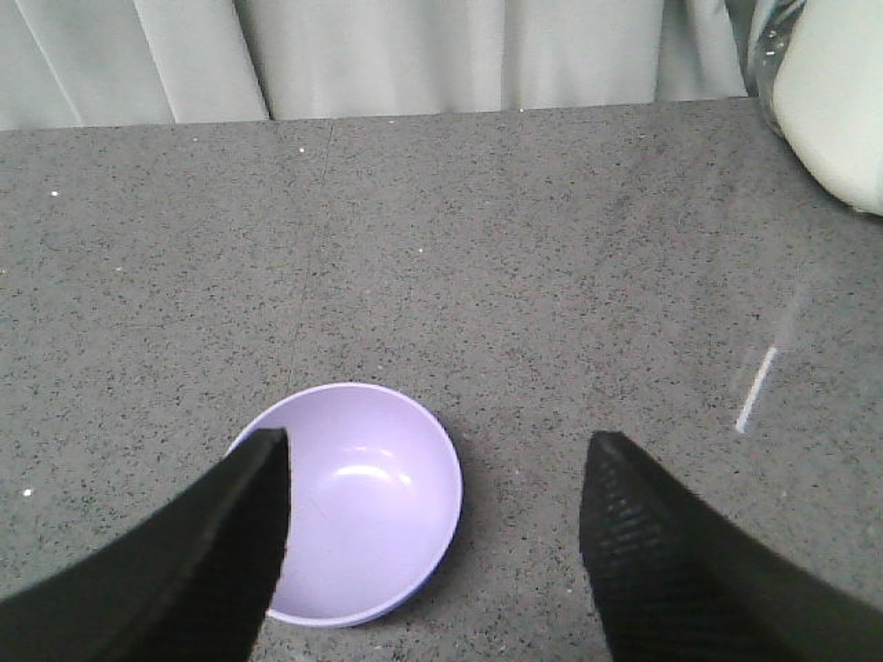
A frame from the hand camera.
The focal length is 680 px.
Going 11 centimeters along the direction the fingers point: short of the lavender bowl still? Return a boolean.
True
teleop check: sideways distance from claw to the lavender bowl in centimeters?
Left by 3.7 centimeters.
